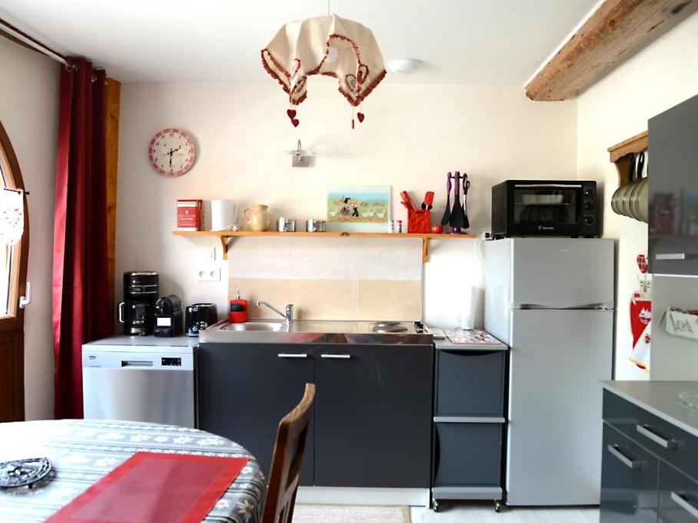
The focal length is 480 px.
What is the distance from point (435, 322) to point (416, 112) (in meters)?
1.45

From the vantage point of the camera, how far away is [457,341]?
2.77m

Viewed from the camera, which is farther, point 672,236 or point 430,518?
point 430,518

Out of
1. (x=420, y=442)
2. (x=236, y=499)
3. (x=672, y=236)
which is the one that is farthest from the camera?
(x=420, y=442)

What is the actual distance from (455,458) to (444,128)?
211 centimetres

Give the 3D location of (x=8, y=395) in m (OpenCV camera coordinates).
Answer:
(-1.86, 0.73, 2.63)

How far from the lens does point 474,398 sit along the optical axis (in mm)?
2696

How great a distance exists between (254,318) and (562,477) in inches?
83.6

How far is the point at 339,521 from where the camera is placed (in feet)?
8.49

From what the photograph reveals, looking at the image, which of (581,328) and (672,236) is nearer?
(672,236)

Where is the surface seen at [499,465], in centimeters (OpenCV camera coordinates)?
(86, 117, 271)

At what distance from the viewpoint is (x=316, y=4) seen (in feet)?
7.40

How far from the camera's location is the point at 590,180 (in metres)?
2.99

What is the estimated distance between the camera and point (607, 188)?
9.27 ft

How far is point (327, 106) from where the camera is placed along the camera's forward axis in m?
3.26

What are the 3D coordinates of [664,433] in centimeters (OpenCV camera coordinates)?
(111, 60, 165)

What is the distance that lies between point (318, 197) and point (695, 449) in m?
2.45

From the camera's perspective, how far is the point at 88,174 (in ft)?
9.73

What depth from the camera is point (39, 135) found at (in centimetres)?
282

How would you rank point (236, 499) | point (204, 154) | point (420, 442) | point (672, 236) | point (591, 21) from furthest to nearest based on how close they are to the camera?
point (204, 154), point (420, 442), point (591, 21), point (672, 236), point (236, 499)

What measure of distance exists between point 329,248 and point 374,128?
883 mm

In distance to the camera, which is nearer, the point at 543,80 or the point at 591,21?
the point at 591,21

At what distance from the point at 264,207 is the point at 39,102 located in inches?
56.0
